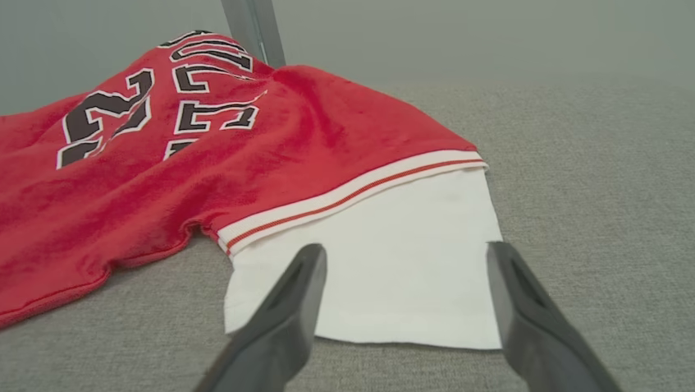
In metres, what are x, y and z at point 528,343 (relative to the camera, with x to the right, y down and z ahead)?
(0.037, 0.030, 0.078)

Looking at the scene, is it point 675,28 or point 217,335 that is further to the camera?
point 675,28

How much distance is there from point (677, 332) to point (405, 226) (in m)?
0.135

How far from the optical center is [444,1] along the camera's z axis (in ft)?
1.864

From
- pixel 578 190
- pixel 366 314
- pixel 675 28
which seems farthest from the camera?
pixel 675 28

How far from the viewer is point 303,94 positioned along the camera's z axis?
0.296 meters

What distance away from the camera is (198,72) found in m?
0.287

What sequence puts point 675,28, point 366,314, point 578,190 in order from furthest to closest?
point 675,28, point 578,190, point 366,314

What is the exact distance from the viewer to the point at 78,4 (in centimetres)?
58.7

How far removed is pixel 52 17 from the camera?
0.597 meters

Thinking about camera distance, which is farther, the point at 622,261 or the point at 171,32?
the point at 171,32

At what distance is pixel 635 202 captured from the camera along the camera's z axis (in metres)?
0.220

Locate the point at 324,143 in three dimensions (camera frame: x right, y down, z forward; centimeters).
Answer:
(-1.5, -3.4, 27.1)

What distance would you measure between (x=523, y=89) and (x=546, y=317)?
31.1 centimetres

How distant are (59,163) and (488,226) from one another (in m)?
0.278

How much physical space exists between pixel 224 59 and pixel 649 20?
61.0 centimetres

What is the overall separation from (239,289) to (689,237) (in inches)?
9.39

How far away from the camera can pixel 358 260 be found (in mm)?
203

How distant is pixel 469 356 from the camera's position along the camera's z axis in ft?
0.529

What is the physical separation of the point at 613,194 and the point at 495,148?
8.0 cm

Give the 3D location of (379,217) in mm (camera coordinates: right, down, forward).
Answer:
(18, 12, 224)

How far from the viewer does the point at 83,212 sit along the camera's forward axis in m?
0.230

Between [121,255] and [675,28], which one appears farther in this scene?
[675,28]
